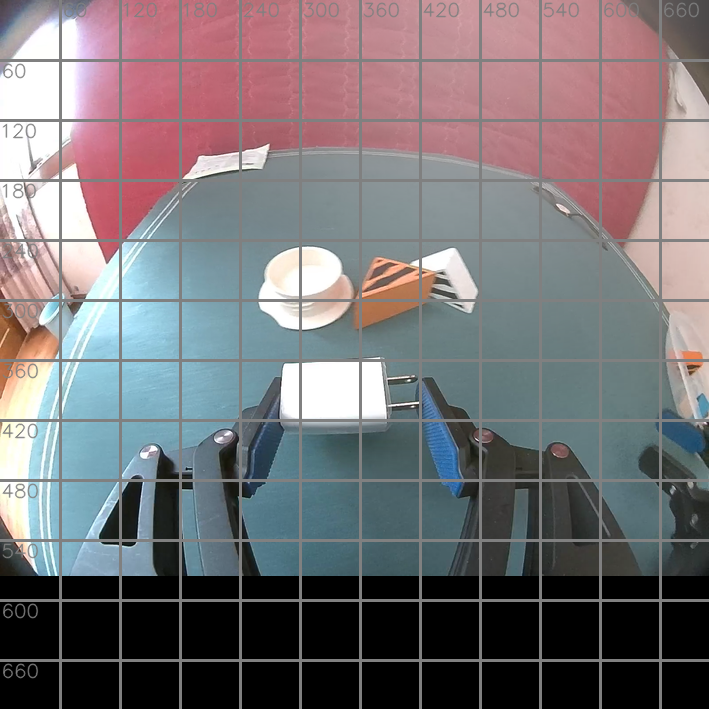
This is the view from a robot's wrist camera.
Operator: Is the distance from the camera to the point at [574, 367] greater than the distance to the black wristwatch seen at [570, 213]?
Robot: No.
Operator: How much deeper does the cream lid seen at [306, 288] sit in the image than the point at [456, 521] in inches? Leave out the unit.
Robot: 3.1
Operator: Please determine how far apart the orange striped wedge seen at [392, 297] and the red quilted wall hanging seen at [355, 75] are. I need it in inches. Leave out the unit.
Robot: 17.5
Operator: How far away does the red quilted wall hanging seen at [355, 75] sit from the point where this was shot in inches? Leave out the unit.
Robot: 13.7
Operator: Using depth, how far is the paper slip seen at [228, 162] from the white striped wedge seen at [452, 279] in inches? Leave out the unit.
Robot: 16.0
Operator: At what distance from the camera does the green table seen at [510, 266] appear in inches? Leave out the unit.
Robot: 9.0
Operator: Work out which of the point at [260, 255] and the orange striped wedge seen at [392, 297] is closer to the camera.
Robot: orange striped wedge seen at [392, 297]
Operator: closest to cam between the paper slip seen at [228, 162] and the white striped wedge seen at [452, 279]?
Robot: white striped wedge
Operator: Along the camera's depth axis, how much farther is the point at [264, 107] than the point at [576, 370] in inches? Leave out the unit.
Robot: 8.7
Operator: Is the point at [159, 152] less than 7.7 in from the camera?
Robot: No.
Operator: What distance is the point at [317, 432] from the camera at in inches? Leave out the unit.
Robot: 3.9
